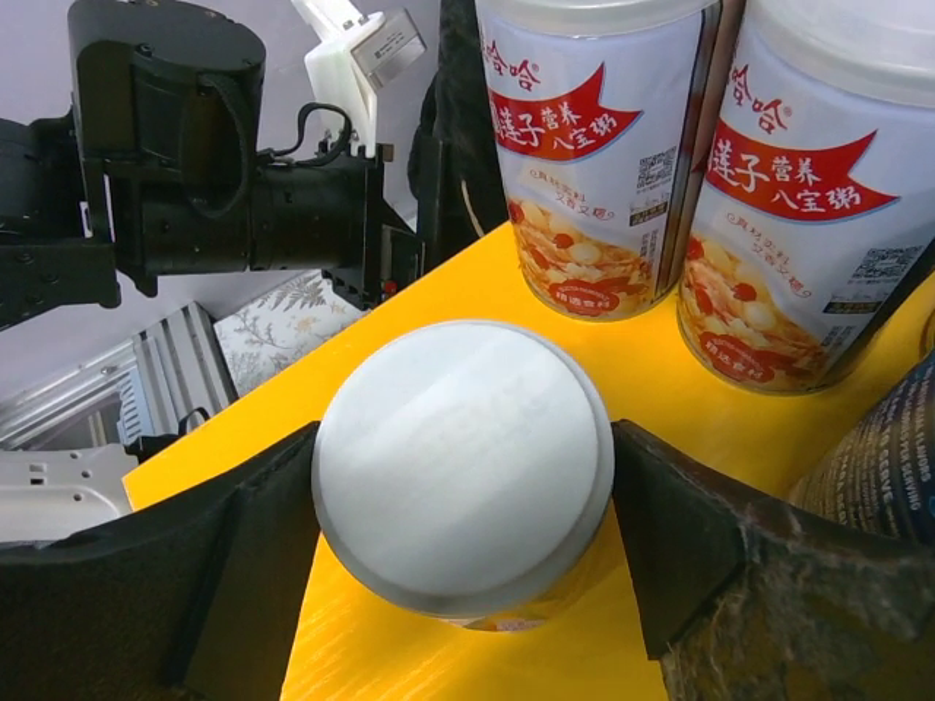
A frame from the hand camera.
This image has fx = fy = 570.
Q: Which is horizontally closer to the left edge of the image, the white-lidded can at pixel (813, 230) or the lid at pixel (462, 463)?
A: the lid
Q: Once the photo is flipped top to bottom, which side of the frame holds the white-lidded can at pixel (813, 230), right or left?
A: right
